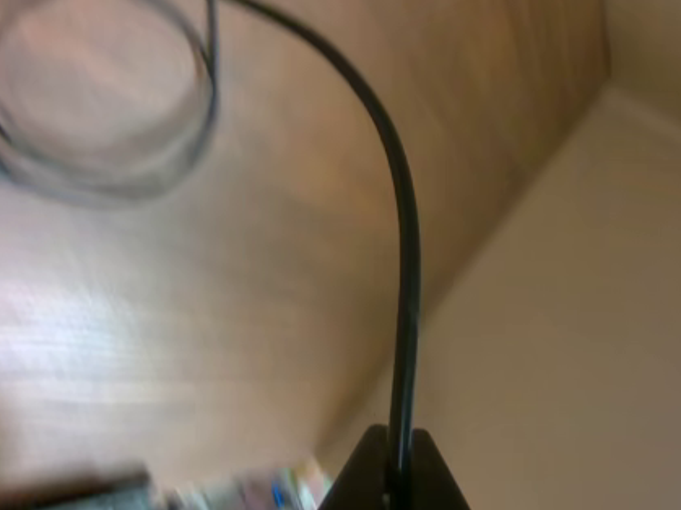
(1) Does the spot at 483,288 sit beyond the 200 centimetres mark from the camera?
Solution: no
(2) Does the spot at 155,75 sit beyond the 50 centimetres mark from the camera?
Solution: no
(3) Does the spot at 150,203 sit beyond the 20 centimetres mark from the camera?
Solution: yes
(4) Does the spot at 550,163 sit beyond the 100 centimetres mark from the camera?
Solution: no
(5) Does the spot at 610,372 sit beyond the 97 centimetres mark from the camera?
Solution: no
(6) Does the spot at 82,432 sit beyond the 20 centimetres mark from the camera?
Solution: yes
